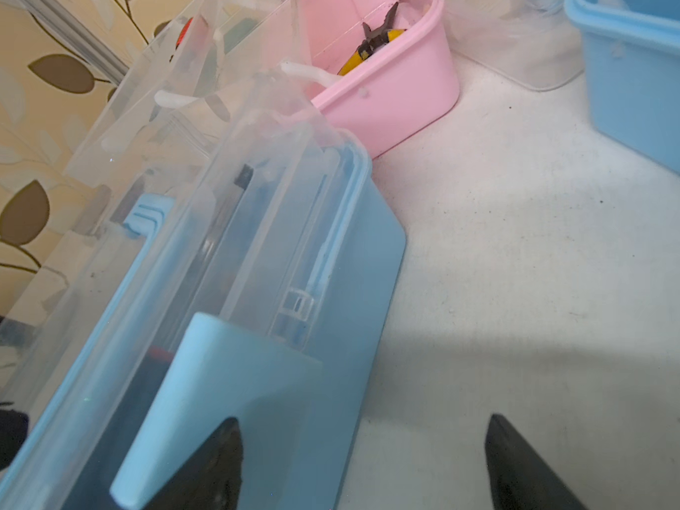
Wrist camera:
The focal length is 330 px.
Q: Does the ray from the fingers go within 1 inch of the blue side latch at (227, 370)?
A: No.
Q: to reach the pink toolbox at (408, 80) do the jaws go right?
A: Yes.
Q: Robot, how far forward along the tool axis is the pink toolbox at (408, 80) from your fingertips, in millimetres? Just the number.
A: 197
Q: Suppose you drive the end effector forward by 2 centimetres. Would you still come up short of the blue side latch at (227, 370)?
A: No.
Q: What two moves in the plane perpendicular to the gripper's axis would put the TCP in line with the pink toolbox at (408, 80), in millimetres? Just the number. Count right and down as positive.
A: [39, -83]
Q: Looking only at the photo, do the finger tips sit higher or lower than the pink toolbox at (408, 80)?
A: Lower.
